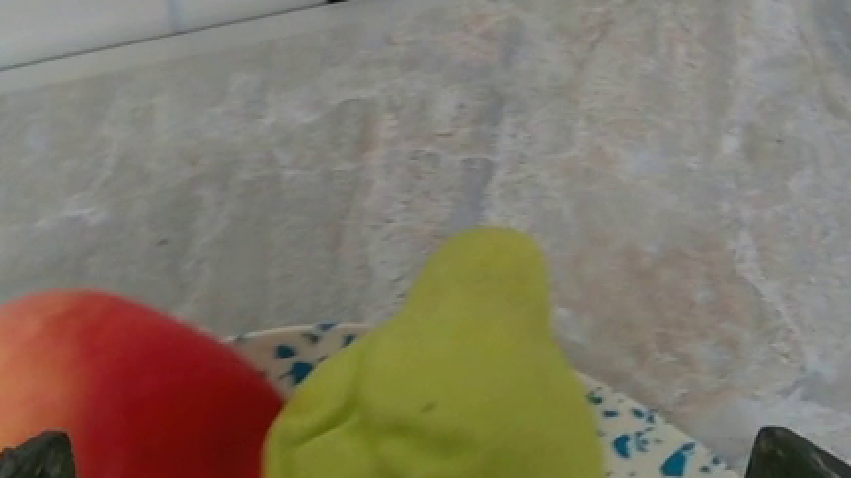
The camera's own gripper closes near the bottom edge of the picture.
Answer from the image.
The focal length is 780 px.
Q1. Distance of the green fruit located at (429, 475) from the lens, in inches? A rough figure will do. Return JSON.
A1. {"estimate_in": 5}

Q2. Would a move to the left bring the gripper in line with the red fruit located at (103, 437)? Return JSON.
A2. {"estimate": true}

Q3. Is it an upward or downward move in the gripper's image to point at the green fruit located at (429, 475)? Return JSON.
A3. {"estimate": "down"}

